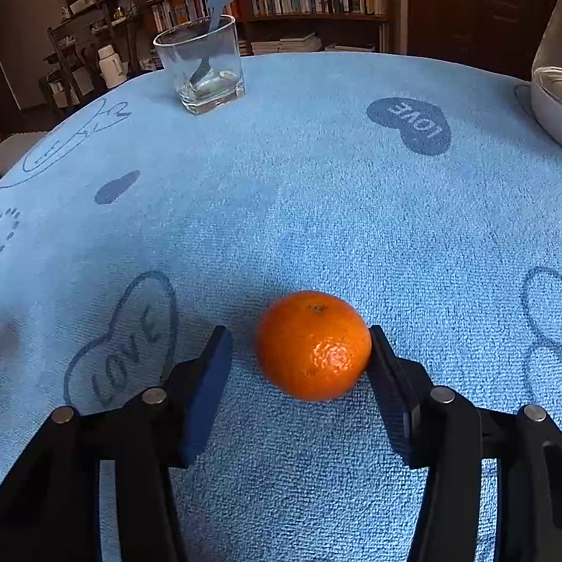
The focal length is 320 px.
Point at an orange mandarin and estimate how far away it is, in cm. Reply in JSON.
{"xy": [313, 345], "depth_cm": 9.4}
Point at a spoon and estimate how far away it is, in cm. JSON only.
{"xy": [201, 66], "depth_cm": 23.1}
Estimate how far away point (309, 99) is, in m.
0.244
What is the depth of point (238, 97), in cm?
26.3
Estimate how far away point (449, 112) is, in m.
0.217
